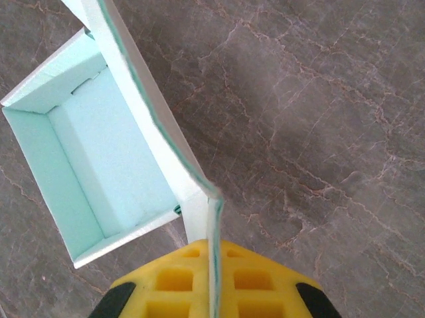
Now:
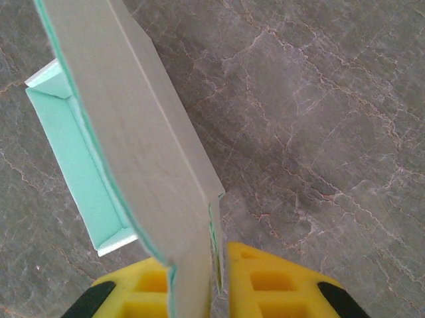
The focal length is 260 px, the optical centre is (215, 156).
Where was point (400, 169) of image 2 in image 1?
[392, 157]
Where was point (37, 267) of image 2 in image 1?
[43, 278]
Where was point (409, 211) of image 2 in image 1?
[405, 201]
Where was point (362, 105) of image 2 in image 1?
[347, 92]
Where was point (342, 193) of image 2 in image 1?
[332, 187]
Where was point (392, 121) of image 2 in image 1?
[379, 106]
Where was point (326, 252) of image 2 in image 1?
[320, 249]
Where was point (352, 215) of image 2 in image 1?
[345, 209]
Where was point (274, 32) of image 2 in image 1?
[248, 24]
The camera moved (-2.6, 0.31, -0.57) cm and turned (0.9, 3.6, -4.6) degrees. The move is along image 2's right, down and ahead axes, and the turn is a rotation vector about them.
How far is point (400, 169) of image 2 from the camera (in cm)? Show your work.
In image 1: (392, 157)
Lens distortion: small
Corrected for the turn = (392, 157) rotated by (-0.9, -3.6, 4.6) degrees = (368, 174)
Disparity in x = 368 - 400 = -32 px
Pixels from centre = 368 - 215 = 153 px
Depth = (focal length × move right - pixels from centre × move ahead) / disparity = (260 × (-2.6) - 153 × (-0.57)) / (-32) = (-676 - (-87.21)) / (-32) = -588.79 / (-32) = 18.4 cm
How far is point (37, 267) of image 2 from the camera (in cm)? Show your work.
In image 1: (43, 278)
Lens distortion: small
Corrected for the turn = (43, 278) rotated by (-0.9, -3.6, 4.6) degrees = (7, 273)
Disparity in x = 7 - 37 = -30 px
Pixels from centre = 7 - 215 = -208 px
Depth = (focal length × move right - pixels from centre × move ahead) / disparity = (260 × (-2.6) - (-208) × (-0.57)) / (-30) = (-676 - 118.56) / (-30) = -794.56 / (-30) = 26.5 cm
